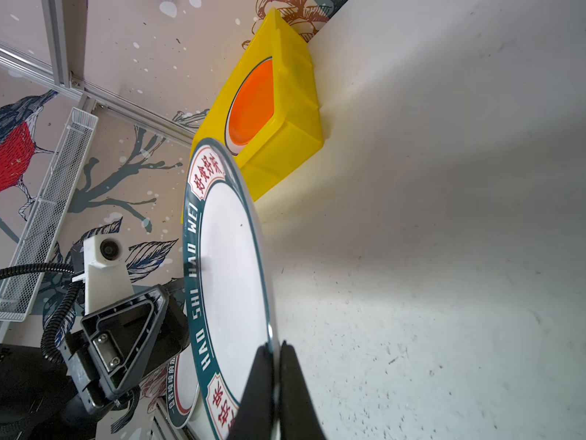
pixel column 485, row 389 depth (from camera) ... 18.3 centimetres
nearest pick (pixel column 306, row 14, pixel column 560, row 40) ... pixel column 560, row 40
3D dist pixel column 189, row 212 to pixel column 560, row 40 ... 31.4 centimetres
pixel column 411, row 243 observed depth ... 24.4 centimetres
